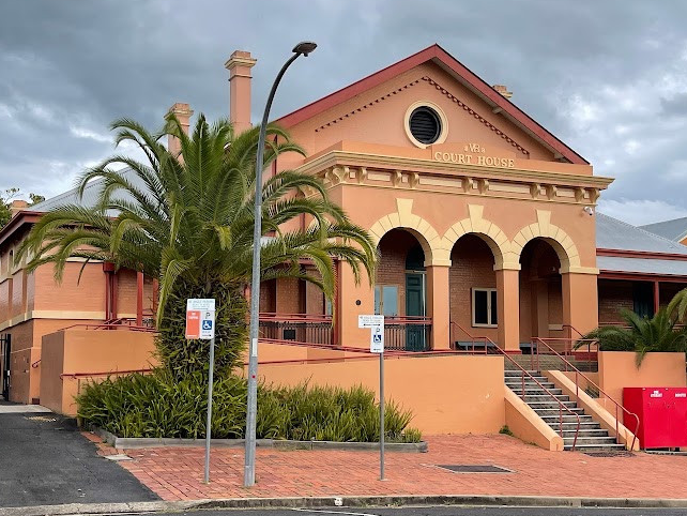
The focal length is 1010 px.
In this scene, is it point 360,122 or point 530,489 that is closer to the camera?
point 530,489

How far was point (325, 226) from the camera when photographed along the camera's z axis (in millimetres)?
18995

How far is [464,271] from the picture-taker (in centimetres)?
3064

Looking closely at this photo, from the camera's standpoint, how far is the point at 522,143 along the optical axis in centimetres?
3105

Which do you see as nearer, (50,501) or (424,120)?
(50,501)

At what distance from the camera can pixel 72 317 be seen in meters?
26.6

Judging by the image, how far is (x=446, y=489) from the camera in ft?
52.6

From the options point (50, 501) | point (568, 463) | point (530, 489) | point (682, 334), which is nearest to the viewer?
point (50, 501)

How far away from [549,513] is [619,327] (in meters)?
13.8

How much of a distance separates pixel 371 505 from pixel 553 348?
1545 centimetres

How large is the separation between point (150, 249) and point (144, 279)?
7.77 meters

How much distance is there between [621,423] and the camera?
2359 cm

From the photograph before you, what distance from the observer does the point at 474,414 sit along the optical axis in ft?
77.3

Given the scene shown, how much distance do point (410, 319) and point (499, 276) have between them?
2.80m

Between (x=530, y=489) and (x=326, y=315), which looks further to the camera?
(x=326, y=315)

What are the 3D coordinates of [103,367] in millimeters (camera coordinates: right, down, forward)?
(-5240, 2393, 22139)

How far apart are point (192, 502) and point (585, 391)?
13.9 meters

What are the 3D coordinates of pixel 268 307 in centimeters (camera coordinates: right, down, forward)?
(-210, 139, 2820)

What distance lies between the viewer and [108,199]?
19198mm

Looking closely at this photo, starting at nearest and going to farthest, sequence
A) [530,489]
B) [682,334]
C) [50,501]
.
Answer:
[50,501]
[530,489]
[682,334]

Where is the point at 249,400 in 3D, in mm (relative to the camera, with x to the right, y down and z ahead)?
(-1476, 2253, 15955)

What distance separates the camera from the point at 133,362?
22.4 metres

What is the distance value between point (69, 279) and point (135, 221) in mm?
8502
